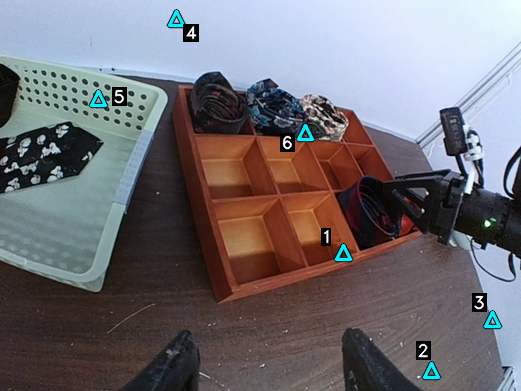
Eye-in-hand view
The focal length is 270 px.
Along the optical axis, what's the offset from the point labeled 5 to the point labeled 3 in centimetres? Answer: 23.6
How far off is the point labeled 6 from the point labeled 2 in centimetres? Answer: 43.6
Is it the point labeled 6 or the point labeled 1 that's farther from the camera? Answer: point labeled 6
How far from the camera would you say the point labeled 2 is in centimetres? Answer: 33.4
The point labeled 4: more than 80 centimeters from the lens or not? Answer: No.
